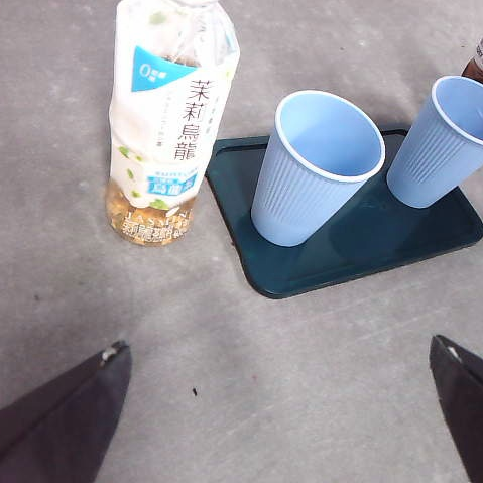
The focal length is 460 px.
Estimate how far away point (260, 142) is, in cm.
44.3
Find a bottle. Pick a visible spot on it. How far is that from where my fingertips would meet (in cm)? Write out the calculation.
Where the fingertips would meet: pixel (285, 351), depth ~ 12.3 cm
Bottle: pixel (176, 44), depth ~ 23.1 cm
Forward = object depth - fingertip depth = 23.1 - 12.3 = 10.8 cm
Right of the fingertips ~ -5.4 cm
Down from the fingertips ~ -12.9 cm
Distance = sqrt(forward**2 + right**2 + down**2) = sqrt(10.8**2 + (-5.4)**2 + (-12.9)**2) = 17.7 cm
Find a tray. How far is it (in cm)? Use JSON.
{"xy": [376, 235], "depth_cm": 42.6}
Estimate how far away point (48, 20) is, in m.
0.443
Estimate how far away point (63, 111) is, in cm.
39.2
